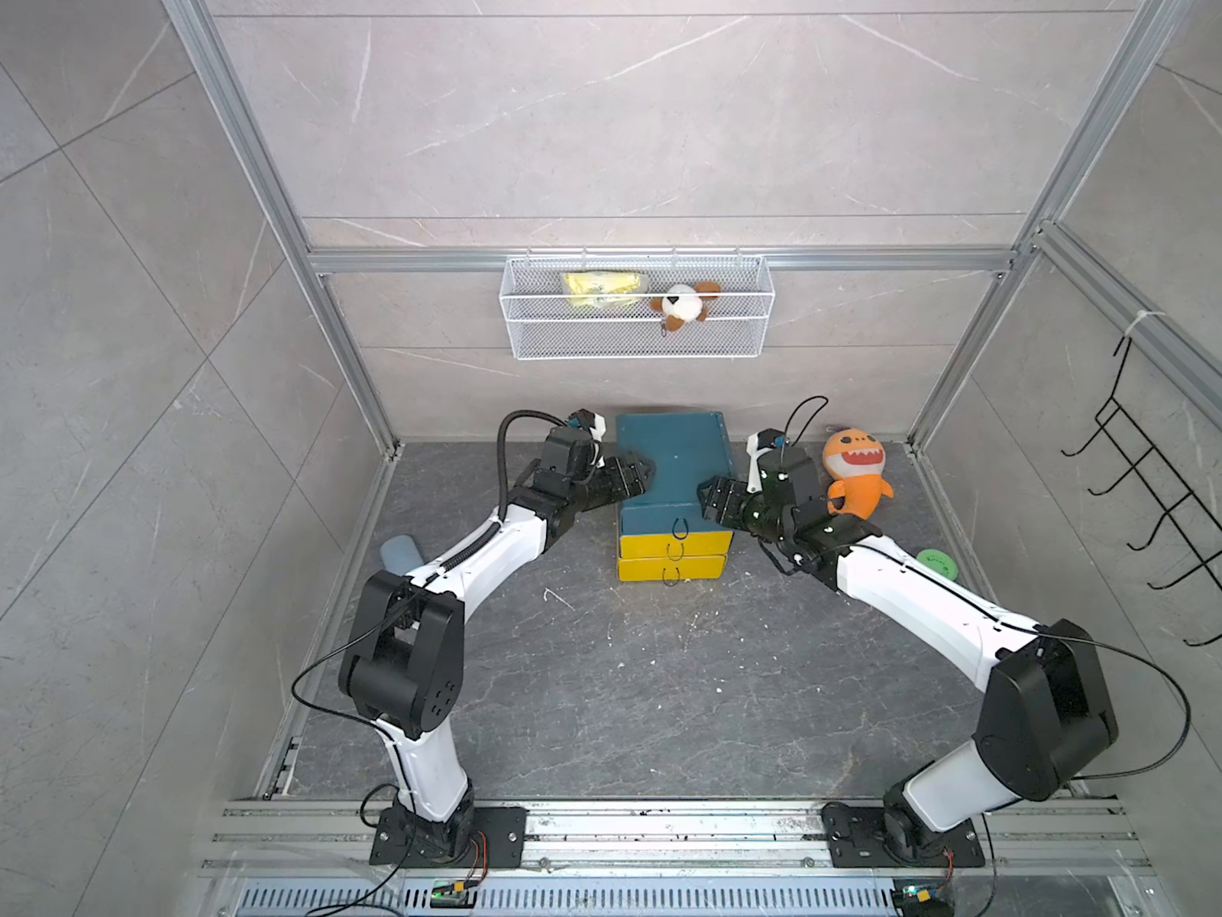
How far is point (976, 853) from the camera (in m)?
0.740
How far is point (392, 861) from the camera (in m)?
0.730
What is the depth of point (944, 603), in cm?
51.0
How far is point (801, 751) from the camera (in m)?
0.826
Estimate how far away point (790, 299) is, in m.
1.007
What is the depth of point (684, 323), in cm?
88.0
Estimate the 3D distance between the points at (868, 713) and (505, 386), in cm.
89.7
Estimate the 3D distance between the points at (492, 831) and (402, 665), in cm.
39.8
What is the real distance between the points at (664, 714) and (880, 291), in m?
0.821
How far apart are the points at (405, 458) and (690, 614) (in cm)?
69.6
